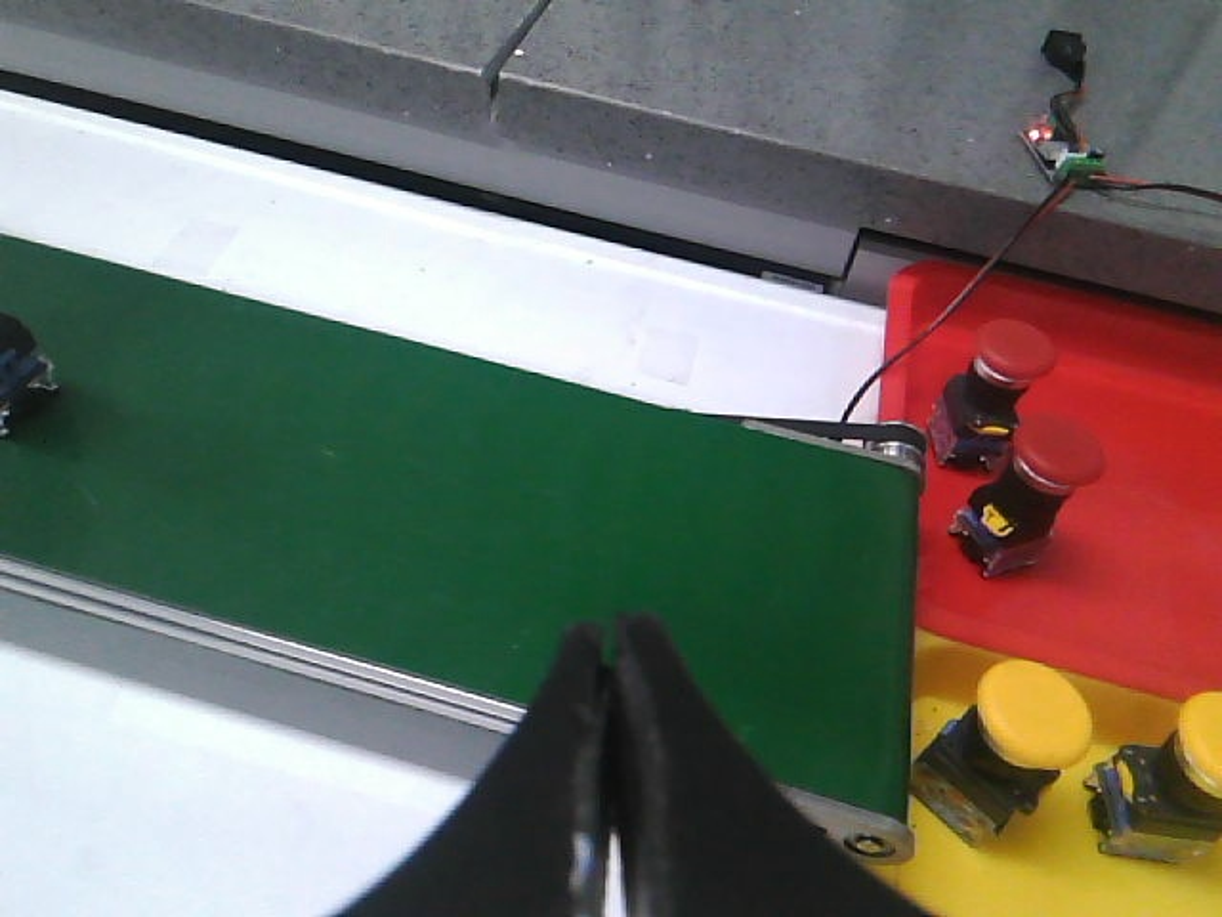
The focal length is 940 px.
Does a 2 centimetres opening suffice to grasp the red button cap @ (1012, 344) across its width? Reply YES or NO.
NO
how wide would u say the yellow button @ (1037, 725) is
3.5 centimetres
